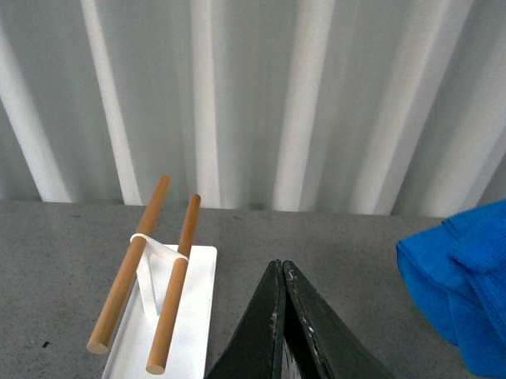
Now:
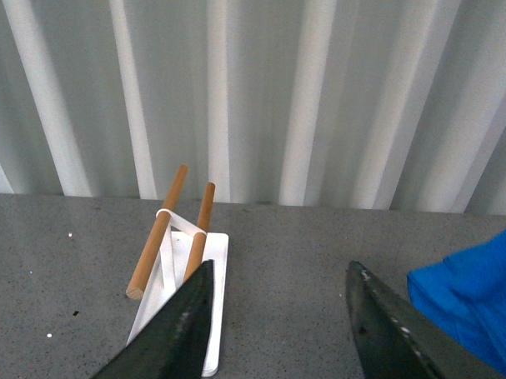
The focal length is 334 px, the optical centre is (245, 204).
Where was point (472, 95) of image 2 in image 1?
[485, 93]
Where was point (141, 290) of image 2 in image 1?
[103, 344]
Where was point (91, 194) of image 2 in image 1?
[70, 199]
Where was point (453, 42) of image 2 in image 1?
[466, 34]
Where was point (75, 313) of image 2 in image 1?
[45, 344]
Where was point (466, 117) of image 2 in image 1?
[477, 117]
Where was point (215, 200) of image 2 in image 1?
[204, 206]
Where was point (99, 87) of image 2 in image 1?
[73, 84]
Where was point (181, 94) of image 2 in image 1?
[164, 92]
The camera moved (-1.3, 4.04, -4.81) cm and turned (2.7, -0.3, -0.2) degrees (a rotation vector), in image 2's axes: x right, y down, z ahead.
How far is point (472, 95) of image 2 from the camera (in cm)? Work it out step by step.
Same point in image 1: (485, 93)
Lens distortion: small
With the camera's turn undone = (485, 93) rotated by (-2.7, 0.3, 0.2) degrees = (485, 111)
Disparity in y = 111 - 95 = 16 px
Pixels from centre = 111 - 204 = -93 px
Depth = (focal length × move down - pixels from centre × move ahead) / disparity = (334 × 4.04 - (-93) × (-4.81)) / 16 = (1349.36 - 447.33) / 16 = 902.03 / 16 = 56.4 cm
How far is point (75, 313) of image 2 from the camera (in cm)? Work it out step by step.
Same point in image 1: (45, 344)
Lens distortion: small
With the camera's turn undone = (45, 344) rotated by (-2.7, 0.3, 0.2) degrees = (43, 362)
Disparity in y = 362 - 313 = 49 px
Pixels from centre = 362 - 204 = 158 px
Depth = (focal length × move down - pixels from centre × move ahead) / disparity = (334 × 4.04 - 158 × (-4.81)) / 49 = (1349.36 - (-759.98)) / 49 = 2109.34 / 49 = 43.0 cm
